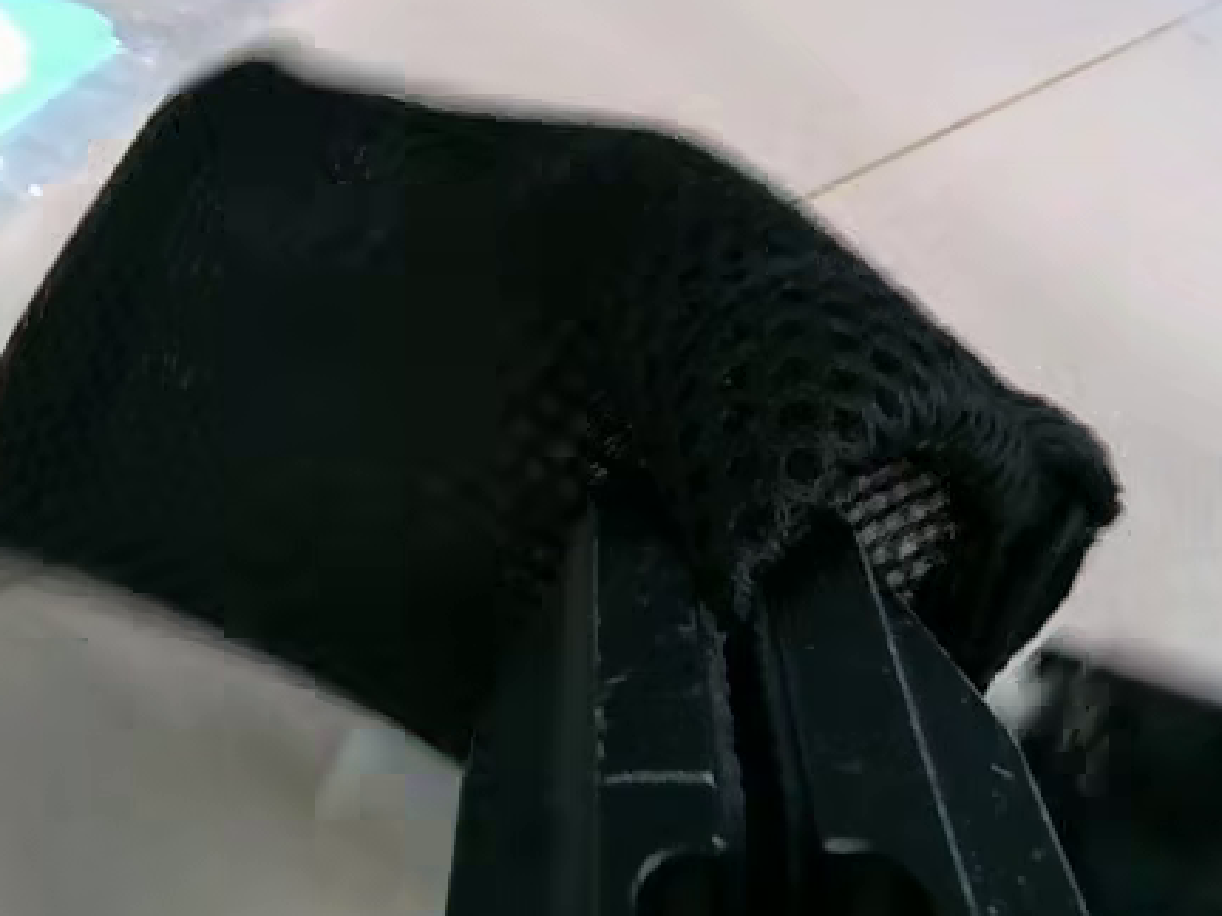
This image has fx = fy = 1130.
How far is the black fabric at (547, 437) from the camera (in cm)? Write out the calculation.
Real size ≈ 11.4 cm
Opposite edges: (76, 233), (1018, 642)
Size in the image = √((1018 − 76)² + (642 − 233)²) = 1027 px
Distance = focal length × real size ÷ size in the image = 1130 × 11.4 ÷ 1027 = 12.5 cm
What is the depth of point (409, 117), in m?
0.131
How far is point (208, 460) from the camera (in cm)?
11.9
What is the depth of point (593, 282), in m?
0.100
